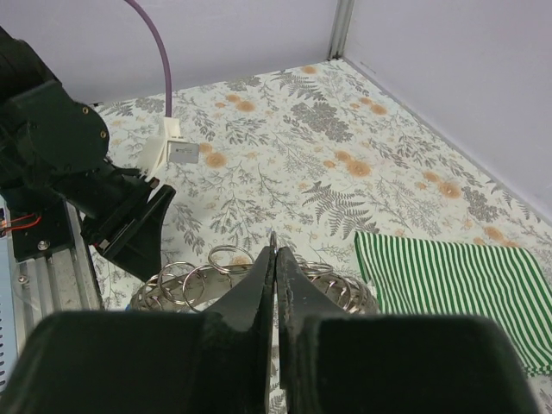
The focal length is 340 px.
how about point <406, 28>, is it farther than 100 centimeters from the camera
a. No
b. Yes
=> a. No
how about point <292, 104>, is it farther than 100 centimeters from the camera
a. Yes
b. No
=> b. No
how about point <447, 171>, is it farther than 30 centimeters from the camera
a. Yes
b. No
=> a. Yes
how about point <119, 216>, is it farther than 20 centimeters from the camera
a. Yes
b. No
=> a. Yes
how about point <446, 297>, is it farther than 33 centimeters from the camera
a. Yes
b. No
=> a. Yes
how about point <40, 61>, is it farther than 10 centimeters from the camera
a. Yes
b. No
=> a. Yes
